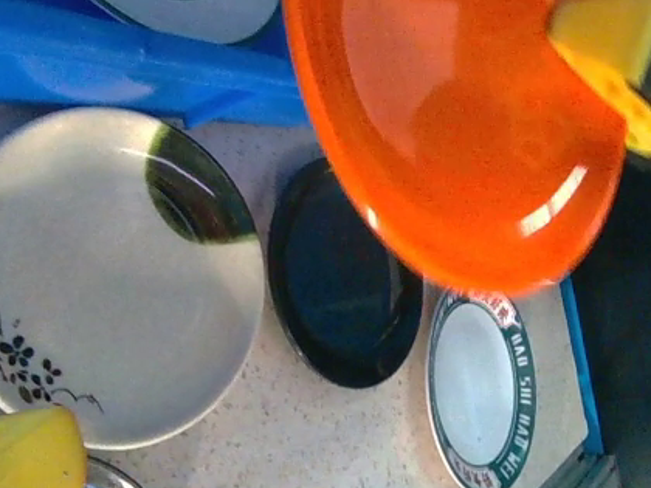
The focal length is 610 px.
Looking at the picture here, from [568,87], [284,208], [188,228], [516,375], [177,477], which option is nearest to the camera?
[568,87]

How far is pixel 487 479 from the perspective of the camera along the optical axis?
1.570 feet

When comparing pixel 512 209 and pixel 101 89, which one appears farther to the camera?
pixel 101 89

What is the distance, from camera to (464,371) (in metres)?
0.497

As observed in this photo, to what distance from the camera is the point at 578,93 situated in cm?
20.7

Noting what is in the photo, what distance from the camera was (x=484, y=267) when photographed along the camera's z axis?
16.5 cm

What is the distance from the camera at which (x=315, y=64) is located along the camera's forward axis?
0.429ft

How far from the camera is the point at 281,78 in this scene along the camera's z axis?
25.3cm

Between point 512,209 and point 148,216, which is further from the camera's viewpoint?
point 148,216

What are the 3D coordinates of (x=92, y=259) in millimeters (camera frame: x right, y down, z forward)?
(-105, 7, 282)

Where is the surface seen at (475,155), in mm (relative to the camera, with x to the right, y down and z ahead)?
(46, -27, 181)

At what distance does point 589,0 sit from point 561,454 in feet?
1.786

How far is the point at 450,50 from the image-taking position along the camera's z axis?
0.181 metres

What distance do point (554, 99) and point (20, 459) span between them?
18.6 cm

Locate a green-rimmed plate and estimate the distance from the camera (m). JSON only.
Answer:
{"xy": [481, 386], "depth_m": 0.514}

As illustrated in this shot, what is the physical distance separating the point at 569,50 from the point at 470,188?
0.069 metres

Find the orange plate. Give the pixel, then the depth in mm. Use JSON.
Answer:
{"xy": [442, 68], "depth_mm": 178}

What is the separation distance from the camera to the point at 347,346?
38.5 centimetres

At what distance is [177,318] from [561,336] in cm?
50.5
